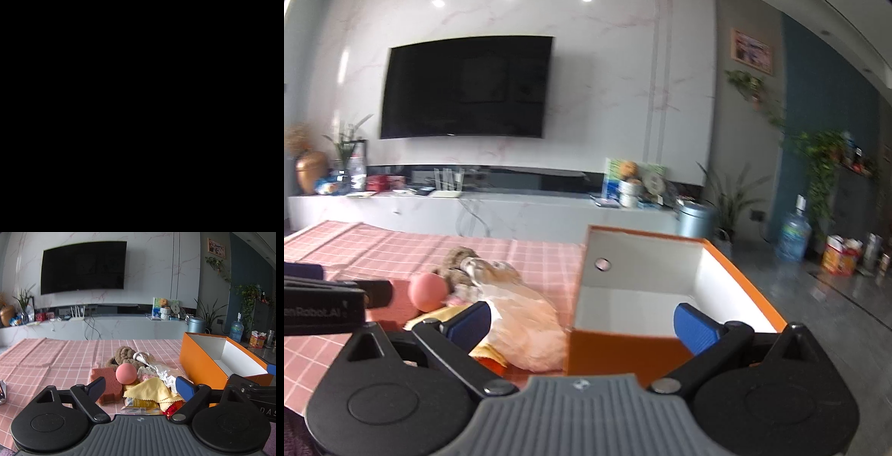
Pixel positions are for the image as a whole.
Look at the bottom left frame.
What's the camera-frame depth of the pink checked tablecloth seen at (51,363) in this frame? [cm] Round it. 43 cm
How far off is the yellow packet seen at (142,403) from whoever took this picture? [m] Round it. 0.26 m
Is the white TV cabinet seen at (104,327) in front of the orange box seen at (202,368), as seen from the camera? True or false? False
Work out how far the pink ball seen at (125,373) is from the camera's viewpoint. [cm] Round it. 30 cm
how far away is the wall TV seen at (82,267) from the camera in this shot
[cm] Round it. 140 cm
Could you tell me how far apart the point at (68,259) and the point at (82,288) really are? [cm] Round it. 49 cm
